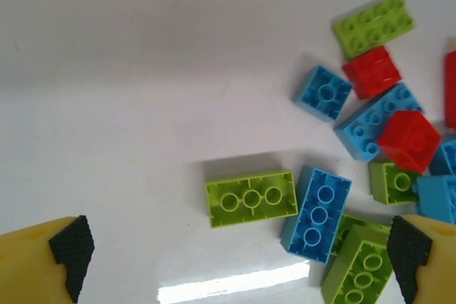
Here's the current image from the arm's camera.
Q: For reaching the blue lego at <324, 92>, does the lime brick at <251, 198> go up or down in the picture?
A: up
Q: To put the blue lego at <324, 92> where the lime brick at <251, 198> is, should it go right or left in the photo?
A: left
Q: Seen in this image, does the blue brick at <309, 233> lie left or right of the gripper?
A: right
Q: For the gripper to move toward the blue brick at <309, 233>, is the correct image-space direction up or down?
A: down
